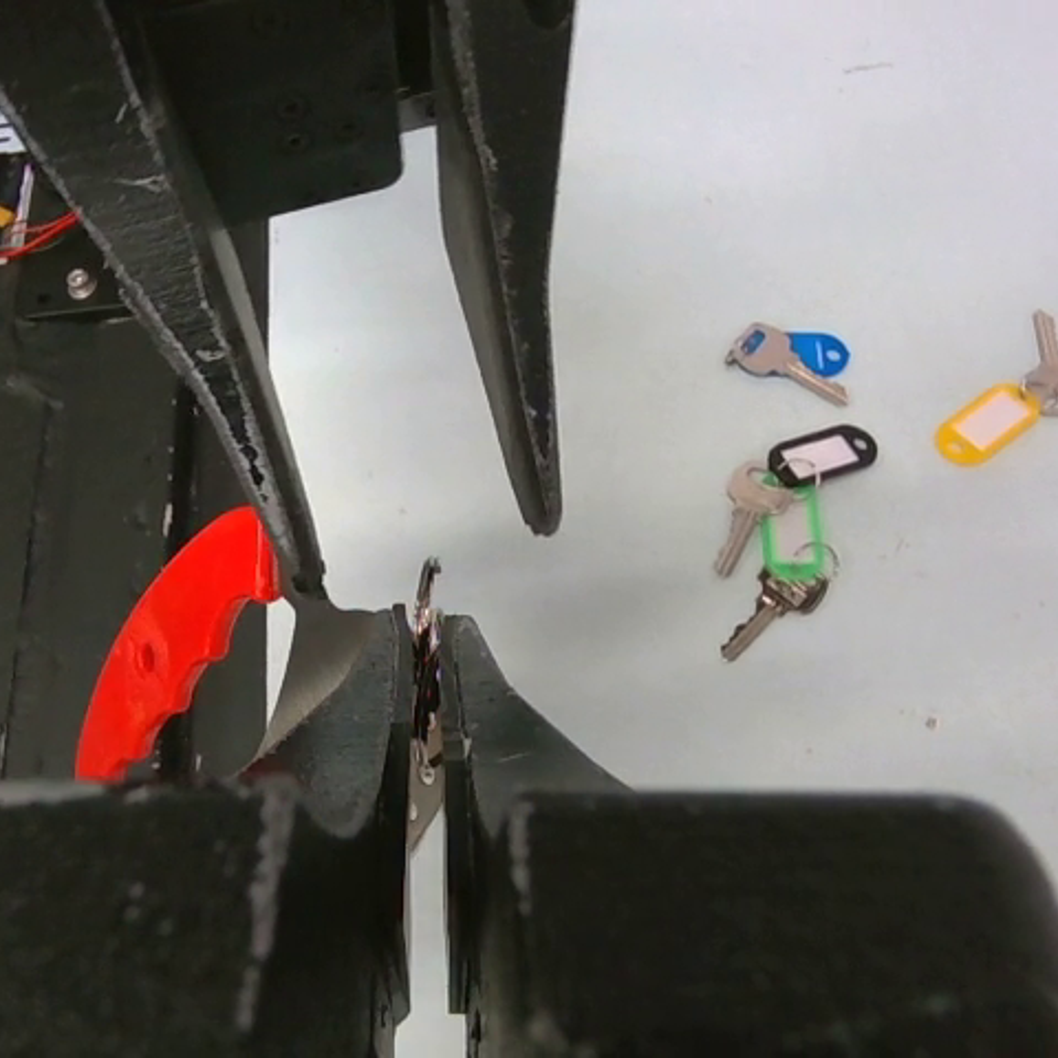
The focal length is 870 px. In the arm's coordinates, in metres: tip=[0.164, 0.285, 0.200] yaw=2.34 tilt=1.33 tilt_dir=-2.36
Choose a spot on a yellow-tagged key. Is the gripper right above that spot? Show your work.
Yellow-tagged key: at (1003, 413)
Where the gripper would land: (463, 796)
Offset right in the image ≈ 0.228 m
Offset up in the image ≈ 0.149 m
Image right, in the arm's axes = (cos(yaw), sin(yaw)) = (cos(2.34), sin(2.34)) = (-0.696, 0.718)
Image up, in the arm's axes = (-sin(yaw), cos(yaw)) = (-0.718, -0.696)
Move = offset right × image right + offset up × image up = 0.228 × (-0.696, 0.718) + 0.149 × (-0.718, -0.696) = (-0.266, 0.060) m
Goal = tip + move = (0.164, 0.285) + (-0.266, 0.060) = (-0.102, 0.345) m
Distance to move = √((-0.266)² + 0.060²) = 0.273 m
Lined up (within 0.02 m)? 0.273 ≥ 0.02, so no
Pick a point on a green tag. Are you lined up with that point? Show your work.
Green tag: at (792, 534)
Where the gripper would land: (463, 796)
Offset right in the image ≈ 0.133 m
Offset up in the image ≈ 0.098 m
Image right, in the arm's axes = (cos(yaw), sin(yaw)) = (cos(2.34), sin(2.34)) = (-0.696, 0.718)
Image up, in the arm's axes = (-sin(yaw), cos(yaw)) = (-0.718, -0.696)
Move = offset right × image right + offset up × image up = 0.133 × (-0.696, 0.718) + 0.098 × (-0.718, -0.696) = (-0.163, 0.027) m
Goal = tip + move = (0.164, 0.285) + (-0.163, 0.027) = (0.001, 0.312) m
Distance to move = √((-0.163)² + 0.027²) = 0.165 m
Lined up (within 0.02 m)? 0.165 ≥ 0.02, so no
